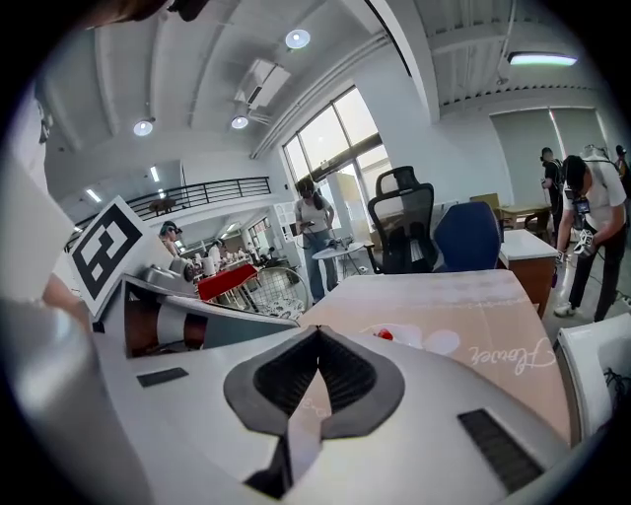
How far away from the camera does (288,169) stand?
500.8cm

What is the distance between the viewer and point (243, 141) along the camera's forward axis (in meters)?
4.802

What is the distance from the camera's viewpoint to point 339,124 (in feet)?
11.720

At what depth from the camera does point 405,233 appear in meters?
1.008

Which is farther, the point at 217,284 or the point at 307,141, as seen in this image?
the point at 307,141

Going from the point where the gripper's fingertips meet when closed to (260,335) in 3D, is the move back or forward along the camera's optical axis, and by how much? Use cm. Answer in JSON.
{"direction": "back", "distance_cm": 2.1}

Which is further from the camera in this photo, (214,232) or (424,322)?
(214,232)

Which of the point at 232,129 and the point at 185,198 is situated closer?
the point at 185,198

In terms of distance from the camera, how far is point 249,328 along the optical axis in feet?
0.270

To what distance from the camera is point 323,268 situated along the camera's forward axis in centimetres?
196.3

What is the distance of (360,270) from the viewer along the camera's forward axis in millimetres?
2391

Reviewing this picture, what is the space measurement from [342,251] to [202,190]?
5.408 metres

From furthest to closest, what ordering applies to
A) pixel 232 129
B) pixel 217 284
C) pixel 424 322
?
pixel 232 129 > pixel 217 284 > pixel 424 322

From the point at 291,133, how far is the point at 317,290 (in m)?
5.489

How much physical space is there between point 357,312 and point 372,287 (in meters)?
0.143

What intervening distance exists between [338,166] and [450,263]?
13.824 ft

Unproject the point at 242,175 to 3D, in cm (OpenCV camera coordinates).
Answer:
(-286.5, -291.0, 486.8)

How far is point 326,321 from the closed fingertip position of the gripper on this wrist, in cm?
34.5

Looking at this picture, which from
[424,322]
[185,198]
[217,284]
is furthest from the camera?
[185,198]

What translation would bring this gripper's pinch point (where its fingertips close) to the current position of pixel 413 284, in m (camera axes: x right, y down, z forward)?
(0.321, 0.054, 0.327)

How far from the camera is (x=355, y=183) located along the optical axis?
3.520 m

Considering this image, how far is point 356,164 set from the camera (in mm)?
3765

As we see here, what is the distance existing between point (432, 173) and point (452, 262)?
2768mm

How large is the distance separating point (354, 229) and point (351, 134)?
2847 mm

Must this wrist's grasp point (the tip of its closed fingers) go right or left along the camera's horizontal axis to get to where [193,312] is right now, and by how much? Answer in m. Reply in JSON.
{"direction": "left", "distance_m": 0.064}

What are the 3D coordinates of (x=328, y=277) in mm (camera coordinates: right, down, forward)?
(141, 335, 1923)

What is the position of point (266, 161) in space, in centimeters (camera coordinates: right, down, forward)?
(-208.4, -369.3, 529.4)
